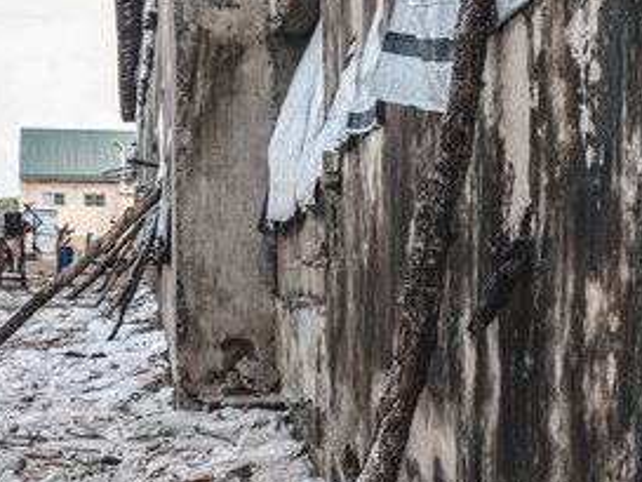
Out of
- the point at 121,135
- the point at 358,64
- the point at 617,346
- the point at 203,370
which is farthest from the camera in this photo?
the point at 121,135

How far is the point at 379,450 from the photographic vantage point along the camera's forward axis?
9.65ft

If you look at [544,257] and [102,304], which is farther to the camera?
[102,304]

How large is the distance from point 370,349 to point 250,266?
3968 millimetres

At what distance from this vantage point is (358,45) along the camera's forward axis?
575 centimetres

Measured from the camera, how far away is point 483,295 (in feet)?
10.0

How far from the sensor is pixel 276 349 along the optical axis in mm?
8930

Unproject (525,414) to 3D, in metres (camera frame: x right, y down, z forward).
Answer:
(0.52, 0.45, 2.93)

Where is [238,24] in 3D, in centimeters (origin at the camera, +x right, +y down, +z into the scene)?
(-66, -172, 905)

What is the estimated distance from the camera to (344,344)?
19.3 ft

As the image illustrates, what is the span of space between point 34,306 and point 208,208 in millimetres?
3844

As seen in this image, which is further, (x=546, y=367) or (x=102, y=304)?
(x=102, y=304)

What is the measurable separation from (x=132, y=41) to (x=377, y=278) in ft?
59.5

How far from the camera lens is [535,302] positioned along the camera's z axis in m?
2.87

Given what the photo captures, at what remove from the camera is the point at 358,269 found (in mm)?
5489

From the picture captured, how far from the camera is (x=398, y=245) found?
14.9 feet

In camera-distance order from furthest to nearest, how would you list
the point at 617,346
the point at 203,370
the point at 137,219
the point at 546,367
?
1. the point at 137,219
2. the point at 203,370
3. the point at 546,367
4. the point at 617,346

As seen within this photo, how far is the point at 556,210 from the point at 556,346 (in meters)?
0.32

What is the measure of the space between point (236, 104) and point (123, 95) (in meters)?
21.0

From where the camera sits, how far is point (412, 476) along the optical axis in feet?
14.0

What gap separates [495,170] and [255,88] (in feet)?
19.5

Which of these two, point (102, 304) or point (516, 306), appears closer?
point (516, 306)

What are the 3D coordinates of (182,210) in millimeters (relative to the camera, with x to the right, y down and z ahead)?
(-1113, -247, 8981)
